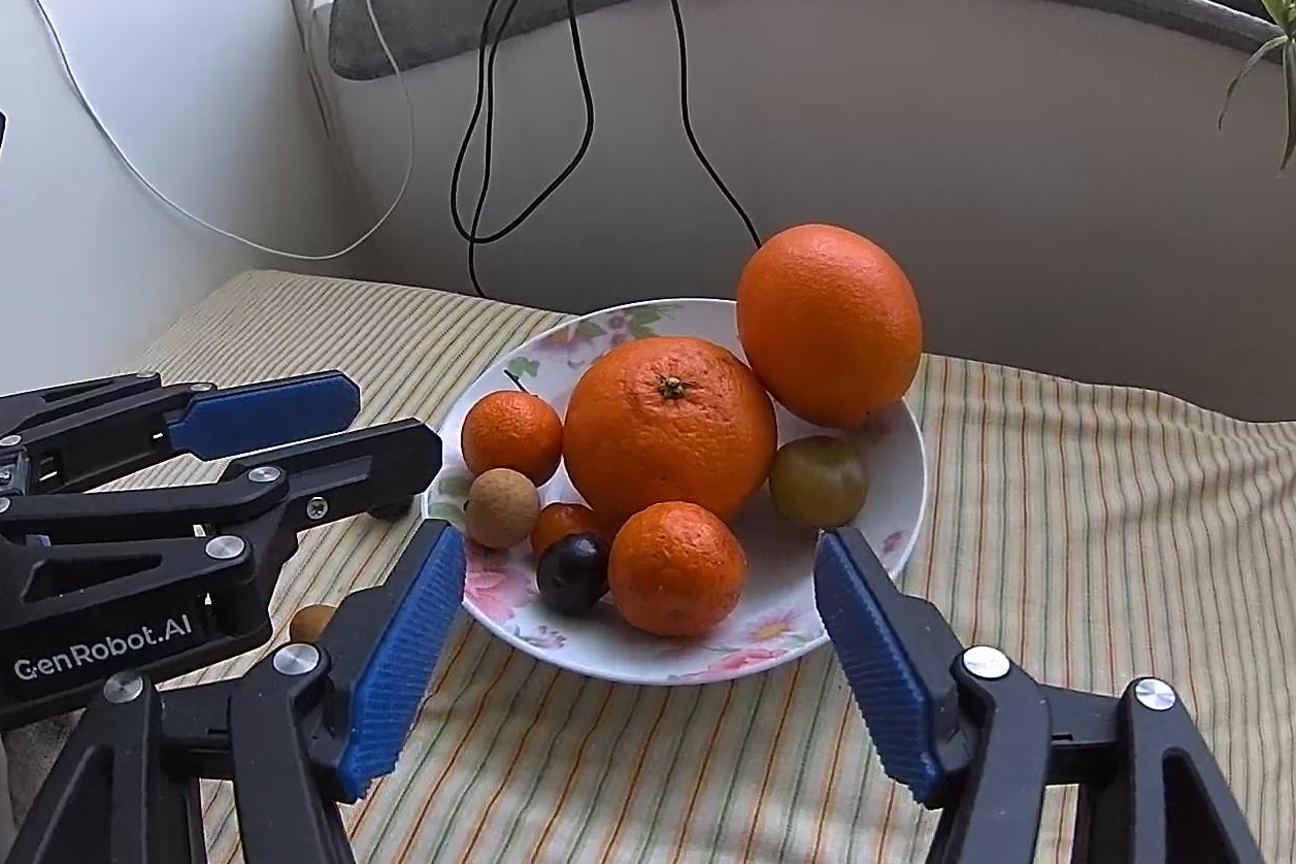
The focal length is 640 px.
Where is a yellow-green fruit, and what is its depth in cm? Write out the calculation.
Pixel: (501, 512)
Edge pixels: (465, 508), (539, 508)
Size in pixels = 539 - 465 = 74 px
True size ≈ 2.4 cm
Distance = focal length × true size / size in pixels = 640 × 2.4 / 74 = 20.8 cm
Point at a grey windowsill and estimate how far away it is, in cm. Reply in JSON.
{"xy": [432, 14], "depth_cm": 41.5}
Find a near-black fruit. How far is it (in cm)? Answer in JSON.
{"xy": [575, 564], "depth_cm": 17.8}
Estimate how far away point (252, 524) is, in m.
0.099
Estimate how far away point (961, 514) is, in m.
0.215
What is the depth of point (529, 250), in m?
0.513
